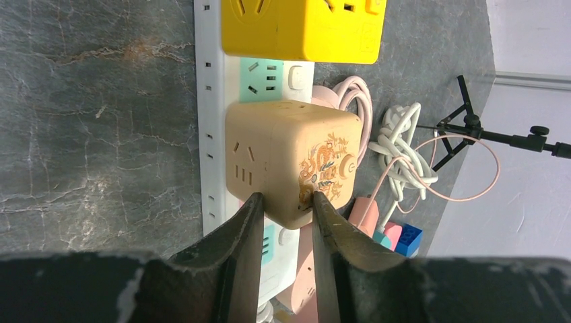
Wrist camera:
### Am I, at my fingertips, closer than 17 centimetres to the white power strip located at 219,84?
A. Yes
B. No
A.

